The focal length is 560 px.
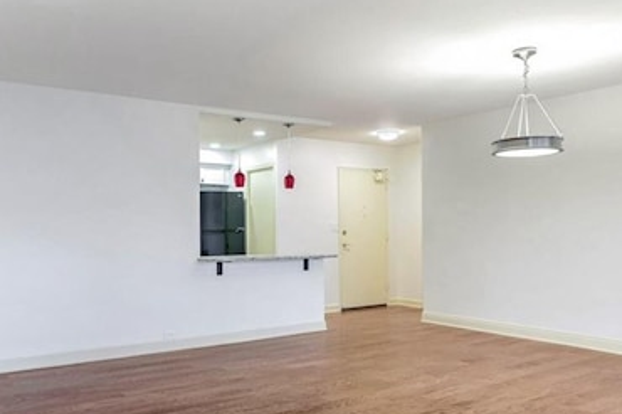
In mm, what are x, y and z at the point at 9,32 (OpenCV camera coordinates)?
(-2007, -1155, 3585)

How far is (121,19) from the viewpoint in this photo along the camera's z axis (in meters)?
3.45

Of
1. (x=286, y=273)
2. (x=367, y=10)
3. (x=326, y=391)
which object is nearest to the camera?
(x=367, y=10)

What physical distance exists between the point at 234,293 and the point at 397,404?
8.81ft

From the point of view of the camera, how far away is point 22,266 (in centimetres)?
476

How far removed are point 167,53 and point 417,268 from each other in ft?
19.4

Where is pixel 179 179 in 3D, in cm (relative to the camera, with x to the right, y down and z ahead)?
(-139, -29, 574)

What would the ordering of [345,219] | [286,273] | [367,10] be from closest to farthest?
1. [367,10]
2. [286,273]
3. [345,219]

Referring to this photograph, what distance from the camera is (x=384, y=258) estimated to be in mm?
9167

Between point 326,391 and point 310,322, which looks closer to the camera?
point 326,391

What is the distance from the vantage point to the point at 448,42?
13.5 feet

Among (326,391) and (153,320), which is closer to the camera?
(326,391)

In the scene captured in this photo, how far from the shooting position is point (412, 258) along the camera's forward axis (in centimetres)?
905

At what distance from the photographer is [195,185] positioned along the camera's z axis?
5.85 m

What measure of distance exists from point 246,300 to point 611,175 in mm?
3865

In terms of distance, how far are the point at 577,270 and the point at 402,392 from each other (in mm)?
2745

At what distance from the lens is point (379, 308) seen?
8785 millimetres

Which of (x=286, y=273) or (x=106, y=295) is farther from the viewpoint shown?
(x=286, y=273)

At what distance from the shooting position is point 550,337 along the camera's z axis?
6097mm

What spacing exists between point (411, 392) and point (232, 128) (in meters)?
4.26

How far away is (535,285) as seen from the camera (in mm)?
6259

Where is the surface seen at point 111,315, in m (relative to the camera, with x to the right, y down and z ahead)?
(-1.94, 1.05, 5.22)

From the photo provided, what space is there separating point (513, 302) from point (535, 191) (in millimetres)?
1246
